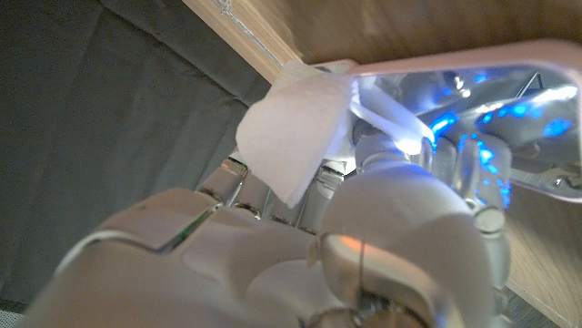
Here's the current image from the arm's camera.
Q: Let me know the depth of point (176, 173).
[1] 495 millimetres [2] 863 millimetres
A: 1
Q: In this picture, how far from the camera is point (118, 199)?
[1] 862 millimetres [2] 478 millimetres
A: 2
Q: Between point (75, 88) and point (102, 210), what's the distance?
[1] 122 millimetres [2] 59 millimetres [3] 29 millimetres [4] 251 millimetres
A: 4
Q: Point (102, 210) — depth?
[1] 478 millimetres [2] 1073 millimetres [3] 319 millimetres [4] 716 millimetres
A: 1
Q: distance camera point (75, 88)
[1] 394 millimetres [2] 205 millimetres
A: 1
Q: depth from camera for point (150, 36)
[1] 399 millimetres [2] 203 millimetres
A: 1
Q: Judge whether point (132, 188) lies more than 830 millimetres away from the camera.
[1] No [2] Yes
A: 1
